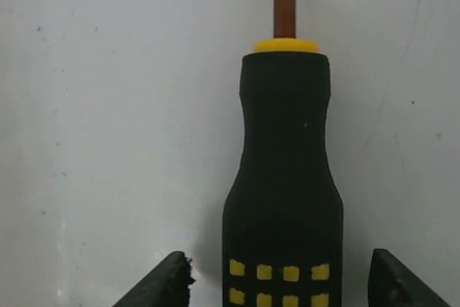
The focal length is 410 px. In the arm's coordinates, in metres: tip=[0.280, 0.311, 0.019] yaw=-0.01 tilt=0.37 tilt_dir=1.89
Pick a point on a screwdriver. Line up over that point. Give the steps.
Screwdriver: pixel (283, 166)
Spot straight below the gripper: (279, 273)
Error right in the image ≈ 0.003 m
Error up in the image ≈ 0.028 m
Image right, in the arm's axes = (cos(yaw), sin(yaw)) = (cos(-0.01), sin(-0.01)) = (1.000, -0.010)
Image up, in the arm's axes = (-sin(yaw), cos(yaw)) = (0.010, 1.000)
Move = error right × image right + error up × image up = 0.003 × (1.000, -0.010) + 0.028 × (0.010, 1.000) = (0.003, 0.028) m
Goal = tip + move = (0.280, 0.311) + (0.003, 0.028) = (0.283, 0.339) m
Distance to move = √(0.003² + 0.028²) = 0.028 m
Already lined up (within 0.02 m)? 0.028 ≥ 0.02, so no
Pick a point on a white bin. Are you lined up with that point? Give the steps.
White bin: pixel (91, 83)
Spot straight below the gripper: (279, 273)
Error right in the image ≈ -0.049 m
Error up in the image ≈ 0.045 m
Image right, in the arm's axes = (cos(yaw), sin(yaw)) = (cos(-0.01), sin(-0.01)) = (1.000, -0.010)
Image up, in the arm's axes = (-sin(yaw), cos(yaw)) = (0.010, 1.000)
Move = error right × image right + error up × image up = -0.049 × (1.000, -0.010) + 0.045 × (0.010, 1.000) = (-0.049, 0.045) m
Goal = tip + move = (0.280, 0.311) + (-0.049, 0.045) = (0.231, 0.356) m
Distance to move = √((-0.049)² + 0.045²) = 0.067 m
Lined up (within 0.02 m)? 0.067 ≥ 0.02, so no
